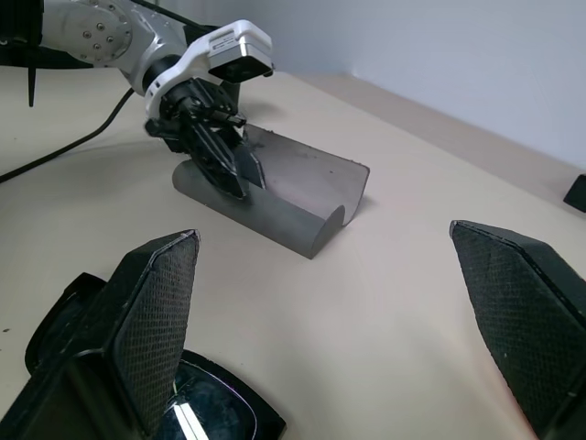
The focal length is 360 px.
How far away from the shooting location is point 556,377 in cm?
6.2

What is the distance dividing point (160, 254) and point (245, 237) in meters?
0.232

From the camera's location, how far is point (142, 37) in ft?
1.023

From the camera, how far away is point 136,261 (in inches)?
2.84

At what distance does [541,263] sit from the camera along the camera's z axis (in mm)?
69

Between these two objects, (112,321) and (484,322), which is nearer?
(112,321)

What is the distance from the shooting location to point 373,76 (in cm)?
85.6

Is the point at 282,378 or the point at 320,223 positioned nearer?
the point at 282,378

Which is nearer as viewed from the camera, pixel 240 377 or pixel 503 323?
pixel 503 323

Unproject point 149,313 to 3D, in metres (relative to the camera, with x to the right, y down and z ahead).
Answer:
(-0.026, 0.018, 0.068)

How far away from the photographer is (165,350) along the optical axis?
74 millimetres

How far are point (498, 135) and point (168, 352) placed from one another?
0.743m

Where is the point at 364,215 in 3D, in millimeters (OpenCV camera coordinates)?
(74, -3, 352)

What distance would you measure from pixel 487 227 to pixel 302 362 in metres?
0.154

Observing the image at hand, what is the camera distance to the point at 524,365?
0.228ft

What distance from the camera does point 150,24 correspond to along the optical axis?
0.314 metres

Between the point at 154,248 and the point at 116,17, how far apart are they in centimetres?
29.8

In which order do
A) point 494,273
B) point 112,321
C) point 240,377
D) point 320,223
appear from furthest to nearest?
1. point 320,223
2. point 240,377
3. point 494,273
4. point 112,321

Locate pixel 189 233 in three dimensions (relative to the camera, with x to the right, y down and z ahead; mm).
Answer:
(-27, 4, 98)

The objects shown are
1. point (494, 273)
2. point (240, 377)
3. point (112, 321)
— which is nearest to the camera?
point (112, 321)

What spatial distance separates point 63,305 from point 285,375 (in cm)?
12.6

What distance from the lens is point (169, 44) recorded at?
0.322 m

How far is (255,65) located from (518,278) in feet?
0.897
